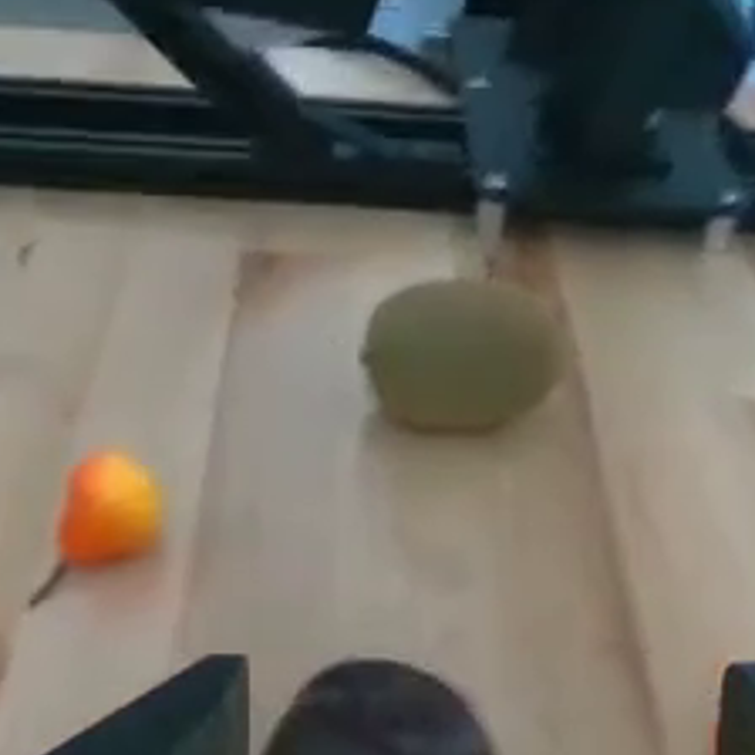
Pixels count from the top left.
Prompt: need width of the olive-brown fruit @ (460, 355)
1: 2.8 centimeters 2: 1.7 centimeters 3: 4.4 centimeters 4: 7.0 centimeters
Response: 4

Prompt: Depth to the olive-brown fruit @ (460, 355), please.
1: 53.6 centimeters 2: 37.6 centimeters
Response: 2

